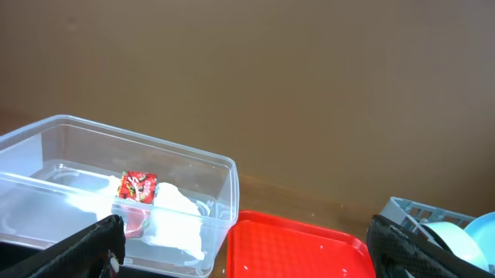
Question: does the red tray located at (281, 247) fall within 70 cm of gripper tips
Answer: yep

